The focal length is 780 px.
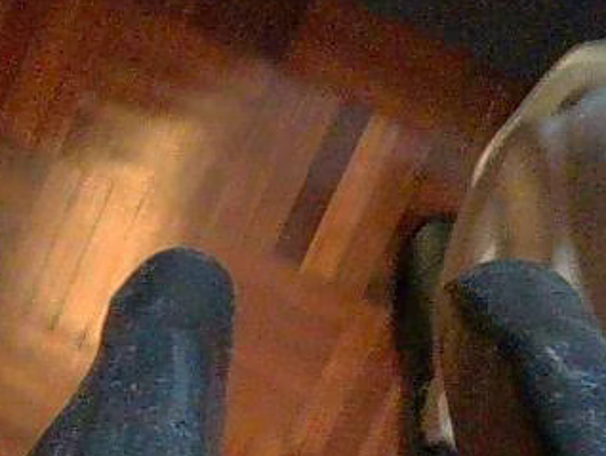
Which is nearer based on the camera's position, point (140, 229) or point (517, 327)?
point (517, 327)

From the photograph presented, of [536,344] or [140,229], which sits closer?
[536,344]

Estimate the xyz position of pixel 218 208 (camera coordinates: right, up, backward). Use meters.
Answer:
(-0.064, 0.013, -0.580)

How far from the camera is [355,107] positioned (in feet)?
1.882

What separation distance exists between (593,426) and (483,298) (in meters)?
0.026

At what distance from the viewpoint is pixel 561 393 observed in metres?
0.067

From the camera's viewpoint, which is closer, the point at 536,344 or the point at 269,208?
the point at 536,344

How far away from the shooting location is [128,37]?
0.573m

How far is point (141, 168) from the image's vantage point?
579 mm

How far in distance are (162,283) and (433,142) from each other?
503 mm

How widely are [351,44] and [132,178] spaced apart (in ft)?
0.628

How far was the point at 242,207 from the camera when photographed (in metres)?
0.580

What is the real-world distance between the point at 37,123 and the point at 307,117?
0.205 meters

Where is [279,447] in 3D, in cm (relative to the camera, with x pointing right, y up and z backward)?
(-1.8, -17.2, -59.3)

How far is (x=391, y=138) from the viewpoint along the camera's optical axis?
1.885ft

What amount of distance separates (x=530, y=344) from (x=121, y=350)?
39 millimetres

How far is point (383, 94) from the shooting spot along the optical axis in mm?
573

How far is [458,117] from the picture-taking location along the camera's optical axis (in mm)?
572

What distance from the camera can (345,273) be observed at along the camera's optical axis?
22.91 inches

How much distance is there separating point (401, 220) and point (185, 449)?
1.718 feet

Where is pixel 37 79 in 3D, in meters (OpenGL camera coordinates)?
(-0.200, 0.111, -0.576)
